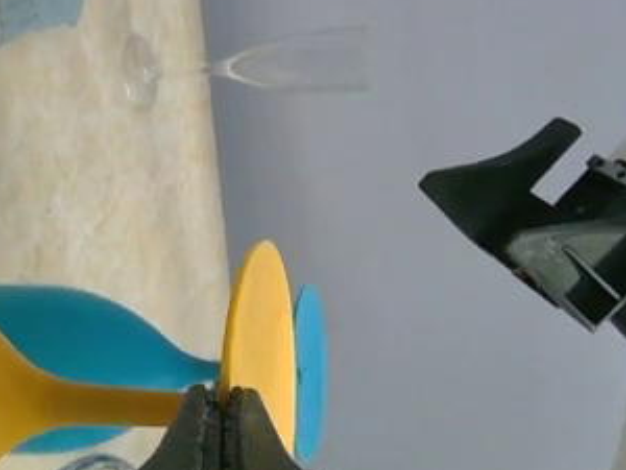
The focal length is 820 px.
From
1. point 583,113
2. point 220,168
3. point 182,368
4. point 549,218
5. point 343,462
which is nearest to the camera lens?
point 182,368

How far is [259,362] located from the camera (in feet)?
0.53

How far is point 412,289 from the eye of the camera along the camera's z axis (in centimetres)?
105.1

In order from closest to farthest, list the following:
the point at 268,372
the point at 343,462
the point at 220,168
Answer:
the point at 268,372 → the point at 220,168 → the point at 343,462

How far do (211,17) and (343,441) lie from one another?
59.3cm

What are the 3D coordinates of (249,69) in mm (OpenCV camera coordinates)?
(-58, -144, 732)

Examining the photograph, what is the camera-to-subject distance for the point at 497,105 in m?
0.96

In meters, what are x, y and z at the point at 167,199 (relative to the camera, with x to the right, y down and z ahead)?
(-0.149, -0.036, 0.830)

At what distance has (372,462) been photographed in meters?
1.14

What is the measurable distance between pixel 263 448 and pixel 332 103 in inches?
35.75

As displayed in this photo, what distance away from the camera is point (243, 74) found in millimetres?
739

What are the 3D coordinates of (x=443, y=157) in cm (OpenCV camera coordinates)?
(15.0, -8.9, 99.3)

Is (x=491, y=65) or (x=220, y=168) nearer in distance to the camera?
(x=491, y=65)

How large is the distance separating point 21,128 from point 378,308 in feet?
1.99

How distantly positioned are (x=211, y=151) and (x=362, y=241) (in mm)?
223

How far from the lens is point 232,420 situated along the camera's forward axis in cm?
12.3

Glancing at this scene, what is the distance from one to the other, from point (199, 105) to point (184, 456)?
33.09 inches

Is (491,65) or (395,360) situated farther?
(395,360)

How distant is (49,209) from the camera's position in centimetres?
59.4

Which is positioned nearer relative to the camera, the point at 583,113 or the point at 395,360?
the point at 583,113

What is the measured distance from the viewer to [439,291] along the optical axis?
1046 millimetres

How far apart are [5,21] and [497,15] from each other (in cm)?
59.1

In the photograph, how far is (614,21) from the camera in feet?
3.00
